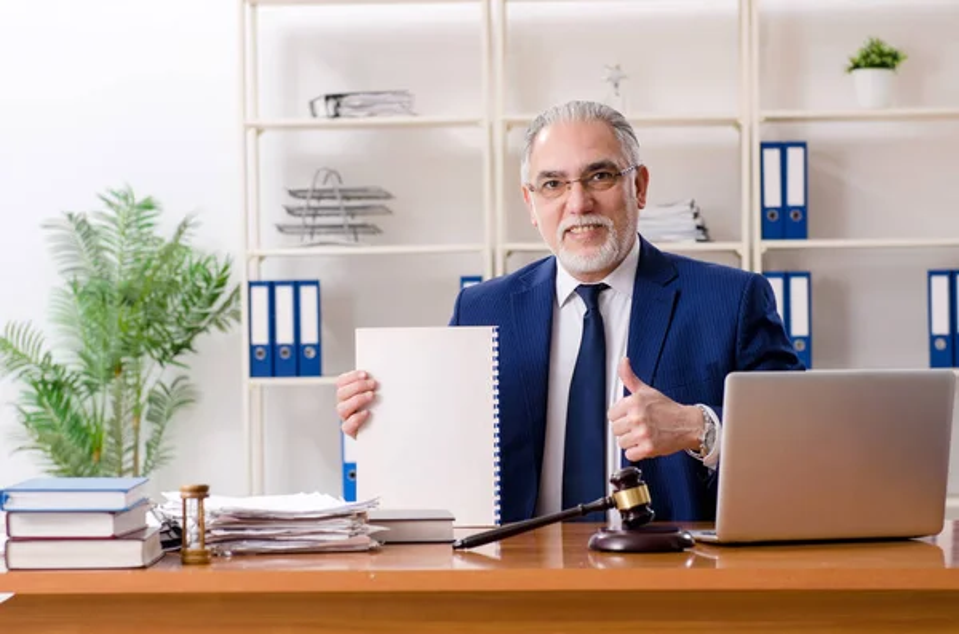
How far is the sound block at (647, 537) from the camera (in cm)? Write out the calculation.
Endpoints: (588, 541), (694, 541)
Physical size ≈ 14.0 cm
Apparent size = 694 − 588 = 106 px
Focal length ≈ 1310 px
Depth = focal length × physical size / apparent size = 1310 × 14.0 / 106 = 173.0 cm
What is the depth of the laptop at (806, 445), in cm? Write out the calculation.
Endpoints: (720, 457), (950, 455)
Physical size ≈ 30.4 cm
Apparent size = √((950 − 720)² + (457 − 455)²) = 230 px
Depth = focal length × physical size / apparent size = 1310 × 30.4 / 230 = 173.1 cm
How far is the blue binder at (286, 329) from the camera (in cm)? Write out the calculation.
Endpoints: (284, 281), (286, 377)
Physical size ≈ 30.9 cm
Apparent size = √((286 − 284)² + (377 − 281)²) = 96 px
Depth = focal length × physical size / apparent size = 1310 × 30.9 / 96 = 421.7 cm
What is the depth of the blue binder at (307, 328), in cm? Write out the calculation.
Endpoints: (308, 280), (310, 376)
Physical size ≈ 31.0 cm
Apparent size = √((310 − 308)² + (376 − 280)²) = 96 px
Depth = focal length × physical size / apparent size = 1310 × 31.0 / 96 = 423.0 cm
